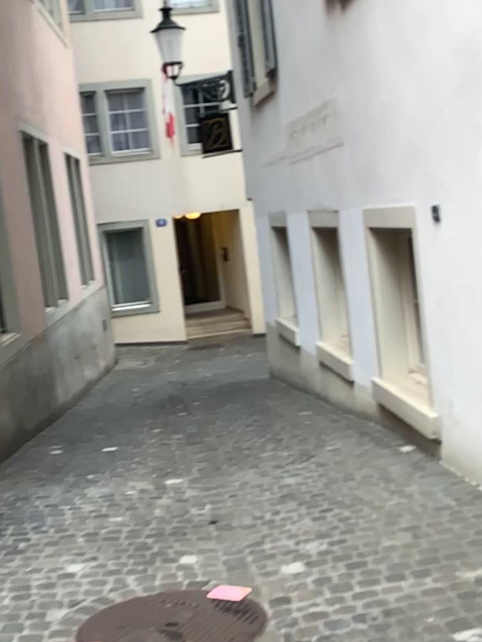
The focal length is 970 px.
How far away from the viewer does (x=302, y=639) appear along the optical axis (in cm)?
341

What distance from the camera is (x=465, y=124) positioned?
14.0 ft

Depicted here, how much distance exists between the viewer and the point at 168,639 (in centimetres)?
351

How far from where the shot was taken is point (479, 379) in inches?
181

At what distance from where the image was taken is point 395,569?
3.90m

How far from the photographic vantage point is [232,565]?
421 cm
